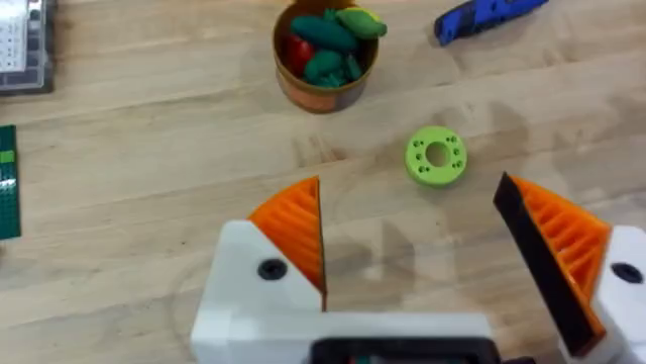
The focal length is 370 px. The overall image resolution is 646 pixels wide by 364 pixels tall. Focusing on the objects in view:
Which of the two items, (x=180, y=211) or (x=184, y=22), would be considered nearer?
(x=180, y=211)

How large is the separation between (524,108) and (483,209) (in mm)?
185

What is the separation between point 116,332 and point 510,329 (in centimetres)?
53.2

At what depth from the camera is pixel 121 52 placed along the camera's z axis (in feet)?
1.853

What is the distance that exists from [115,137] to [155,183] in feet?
0.307

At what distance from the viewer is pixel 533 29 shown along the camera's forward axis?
2.051 ft

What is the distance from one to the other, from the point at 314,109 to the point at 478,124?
0.261m

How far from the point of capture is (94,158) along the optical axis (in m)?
0.528

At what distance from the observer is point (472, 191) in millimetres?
553

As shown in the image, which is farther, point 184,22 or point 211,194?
point 184,22

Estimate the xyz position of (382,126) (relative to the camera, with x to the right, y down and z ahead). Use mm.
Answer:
(95, -90, 566)

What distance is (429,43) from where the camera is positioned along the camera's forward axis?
1.983ft

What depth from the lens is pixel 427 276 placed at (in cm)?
52.0

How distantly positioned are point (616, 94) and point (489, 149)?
0.250 m

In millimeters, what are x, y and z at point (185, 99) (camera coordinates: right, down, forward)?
(-204, -130, 556)

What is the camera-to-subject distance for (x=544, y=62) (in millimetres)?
613

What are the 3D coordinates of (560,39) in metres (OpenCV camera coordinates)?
(0.409, -0.247, 0.625)

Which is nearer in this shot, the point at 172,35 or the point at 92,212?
the point at 92,212

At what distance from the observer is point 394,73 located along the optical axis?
58.8 cm

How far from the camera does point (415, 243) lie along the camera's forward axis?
53.0 cm

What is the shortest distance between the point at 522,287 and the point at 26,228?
0.695 m
